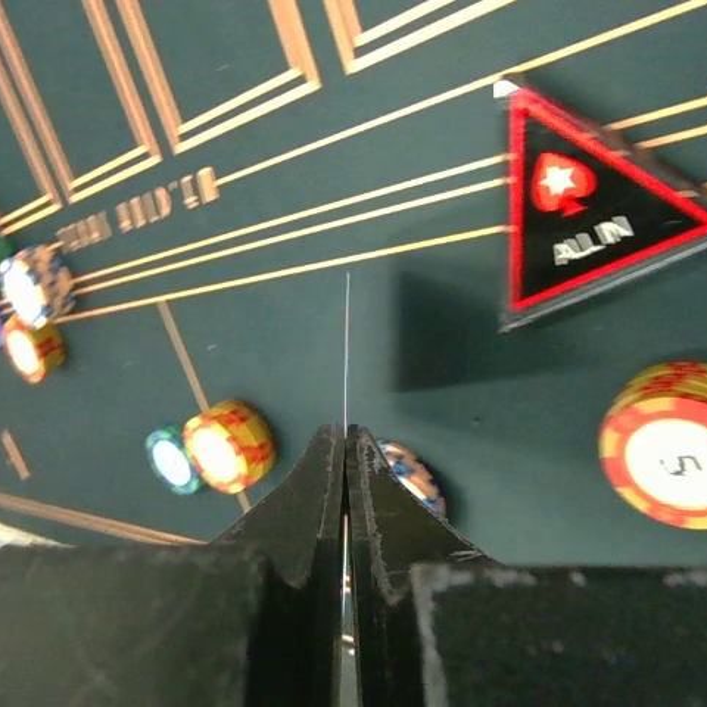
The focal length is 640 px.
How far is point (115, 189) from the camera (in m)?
0.29
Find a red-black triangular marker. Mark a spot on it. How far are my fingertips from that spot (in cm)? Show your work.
Where the fingertips would meet: at (343, 475), depth ≈ 14.8 cm
Red-black triangular marker: at (607, 214), depth ≈ 15.8 cm
Ahead = object depth − fingertip depth = 15.8 − 14.8 = 1.0 cm
Right of the fingertips ≈ 6.5 cm
Down from the fingertips ≈ -6.3 cm
Straight-line distance = √(ahead² + right² + down²) = √(1.0² + 6.5² + (-6.3)²) = 9.1 cm
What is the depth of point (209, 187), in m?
0.25
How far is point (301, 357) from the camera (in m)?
0.26
